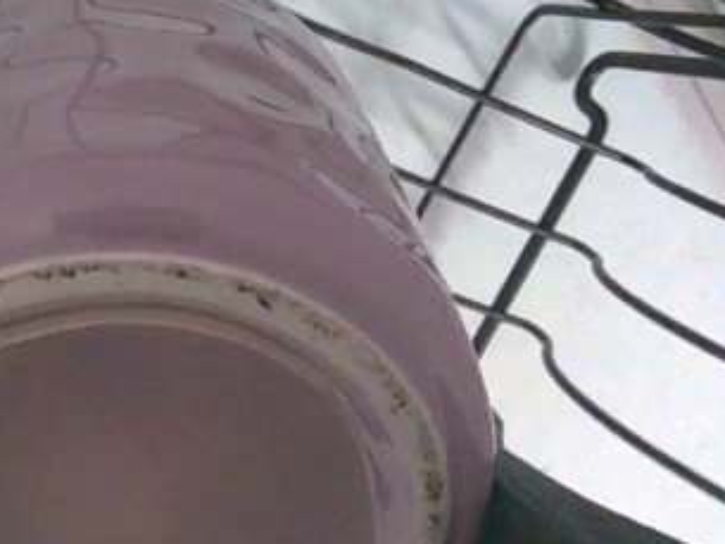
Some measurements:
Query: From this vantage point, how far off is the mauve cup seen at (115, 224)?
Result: 9.3cm
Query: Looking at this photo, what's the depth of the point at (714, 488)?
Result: 38.0cm
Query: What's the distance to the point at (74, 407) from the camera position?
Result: 10.1cm
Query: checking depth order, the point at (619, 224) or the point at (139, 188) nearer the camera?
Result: The point at (139, 188)
